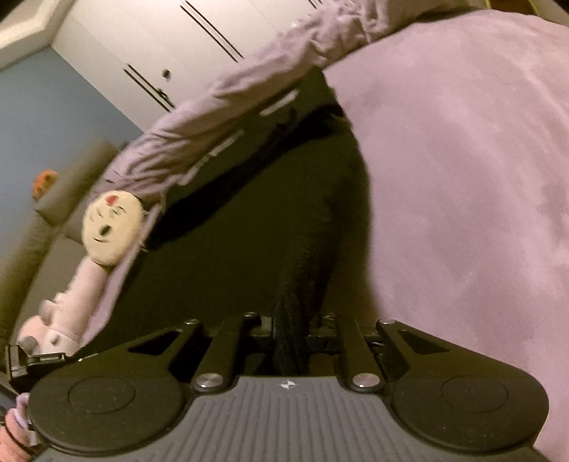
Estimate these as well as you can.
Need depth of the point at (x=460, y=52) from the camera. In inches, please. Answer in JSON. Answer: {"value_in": 10.2}
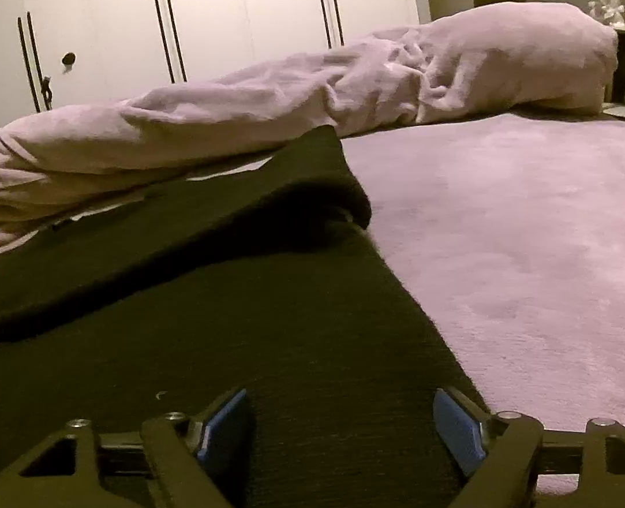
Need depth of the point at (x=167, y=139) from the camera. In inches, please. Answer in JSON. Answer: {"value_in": 23.4}
